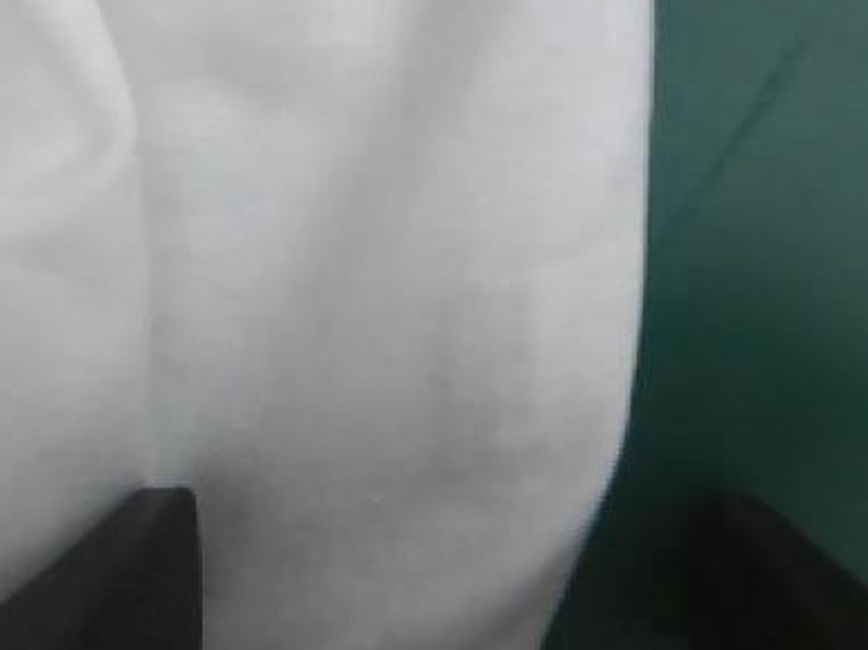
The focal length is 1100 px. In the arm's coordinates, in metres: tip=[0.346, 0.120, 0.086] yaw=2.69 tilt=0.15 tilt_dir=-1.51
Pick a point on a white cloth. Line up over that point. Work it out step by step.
White cloth: pixel (283, 243)
Where the gripper would land: (448, 570)
Offset right in the image ~ -0.019 m
Offset up in the image ~ 0.036 m
Image right, in the arm's axes = (cos(yaw), sin(yaw)) = (cos(2.69), sin(2.69)) = (-0.900, 0.436)
Image up, in the arm's axes = (-sin(yaw), cos(yaw)) = (-0.436, -0.900)
Move = offset right * image right + offset up * image up = -0.019 * (-0.900, 0.436) + 0.036 * (-0.436, -0.900) = (0.001, -0.041) m
Target = tip + move = (0.346, 0.120) + (0.001, -0.041) = (0.347, 0.079) m
Length of the move = sqrt(0.001**2 + (-0.041)**2) = 0.041 m
Lined up to begin with (within 0.02 m)? 0.041 >= 0.02, so no
